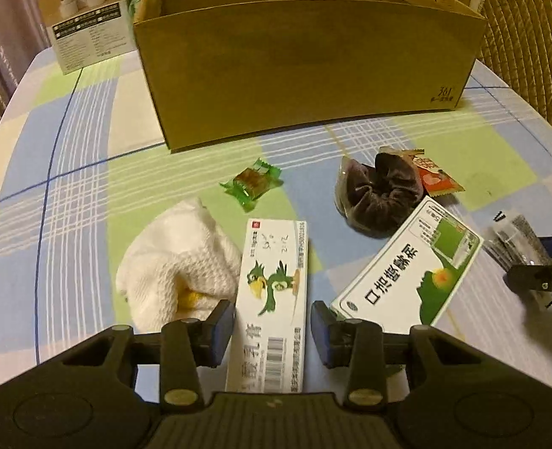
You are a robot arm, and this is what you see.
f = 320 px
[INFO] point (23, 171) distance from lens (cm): 27
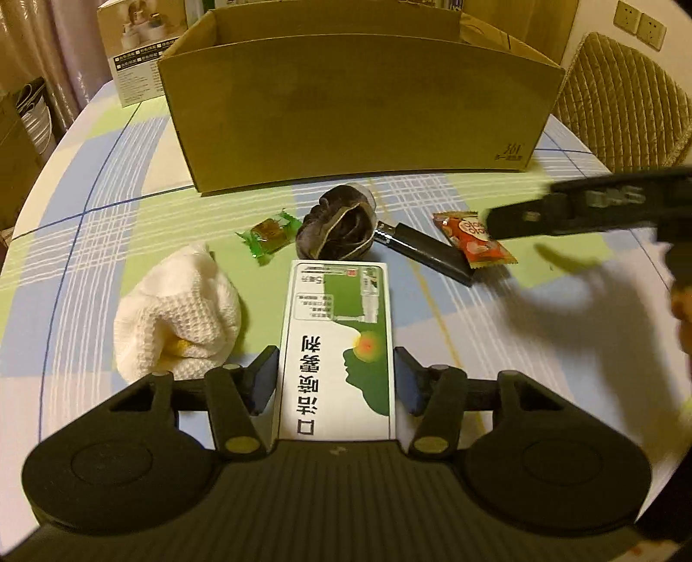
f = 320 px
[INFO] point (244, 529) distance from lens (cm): 4
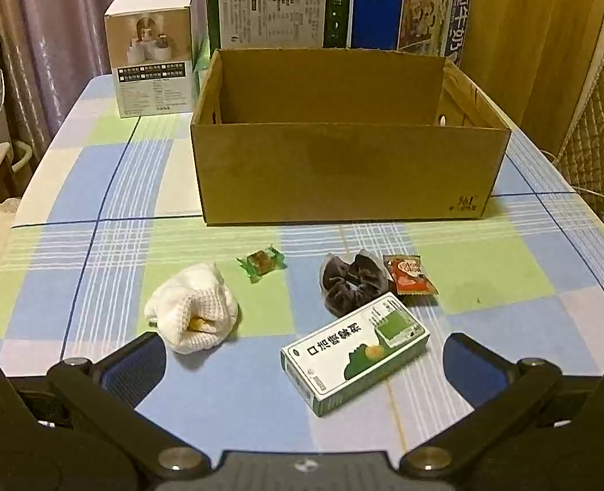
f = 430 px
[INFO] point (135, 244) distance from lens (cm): 46
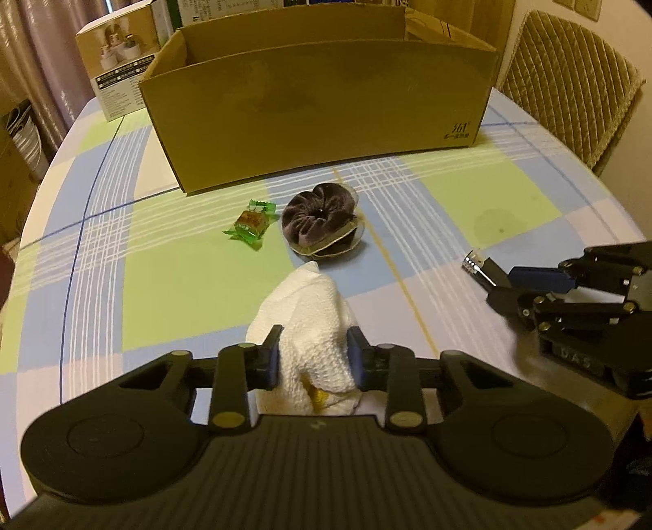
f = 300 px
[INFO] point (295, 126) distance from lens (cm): 25
